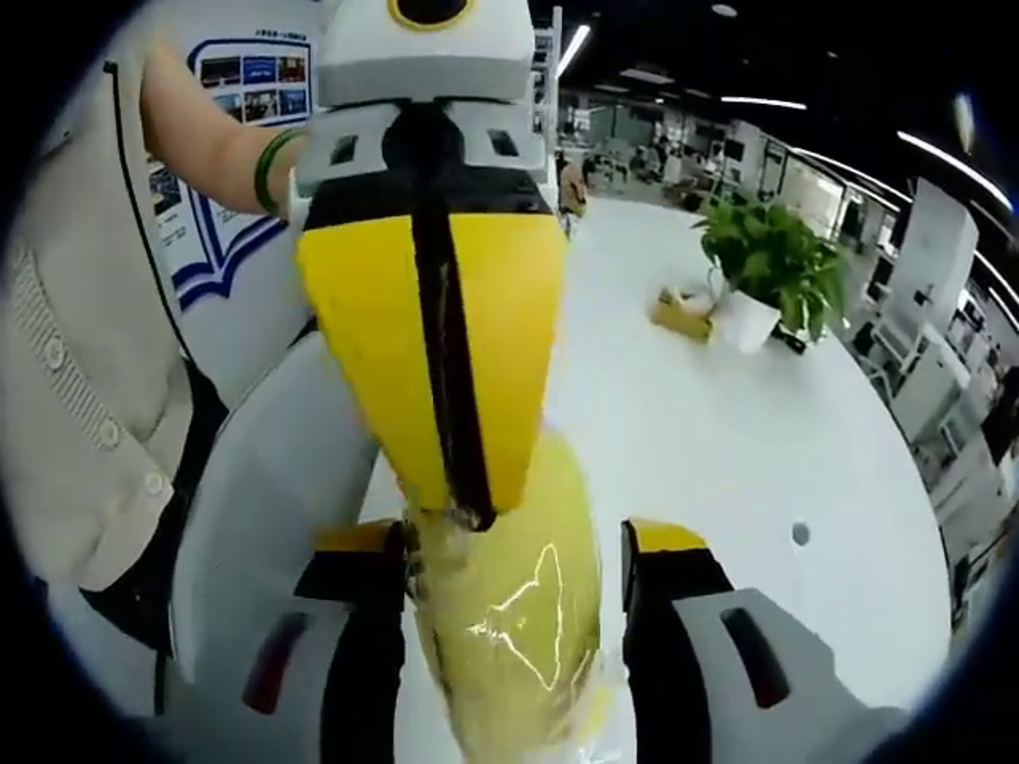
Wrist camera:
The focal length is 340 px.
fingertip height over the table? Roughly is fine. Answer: 0.24 metres
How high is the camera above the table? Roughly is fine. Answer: 0.37 metres
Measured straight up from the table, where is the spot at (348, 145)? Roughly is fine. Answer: 0.37 metres
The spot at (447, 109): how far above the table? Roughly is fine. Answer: 0.38 metres
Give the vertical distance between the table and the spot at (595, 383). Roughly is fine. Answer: 0.00 metres
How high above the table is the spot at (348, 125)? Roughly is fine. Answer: 0.38 metres
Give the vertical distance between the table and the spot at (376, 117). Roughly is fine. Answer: 0.38 metres
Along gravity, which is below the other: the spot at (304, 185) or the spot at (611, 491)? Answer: the spot at (611, 491)
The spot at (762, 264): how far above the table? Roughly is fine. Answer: 0.22 metres
